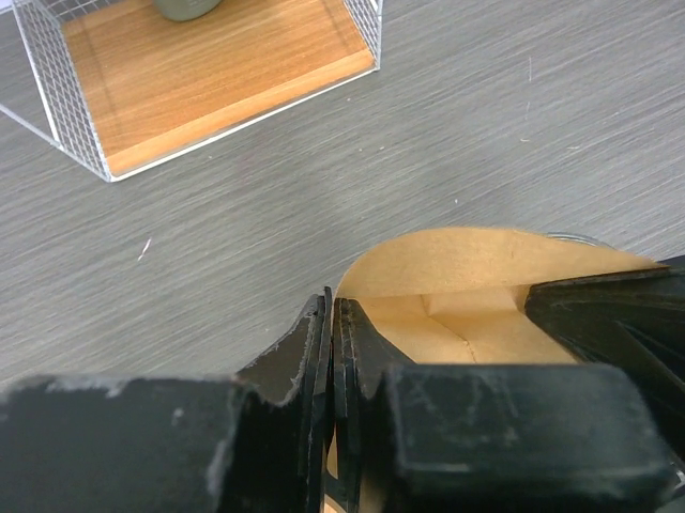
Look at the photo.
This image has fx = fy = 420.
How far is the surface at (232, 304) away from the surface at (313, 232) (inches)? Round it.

4 in or so.

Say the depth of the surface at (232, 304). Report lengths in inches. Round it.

I'd say 16 in.

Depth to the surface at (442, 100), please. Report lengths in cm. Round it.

The surface at (442, 100) sits about 43 cm away.

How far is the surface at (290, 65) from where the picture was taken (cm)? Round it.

Depth: 43 cm.

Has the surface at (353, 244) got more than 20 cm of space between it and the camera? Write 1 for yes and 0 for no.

1

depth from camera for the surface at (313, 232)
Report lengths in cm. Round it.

Roughly 41 cm.

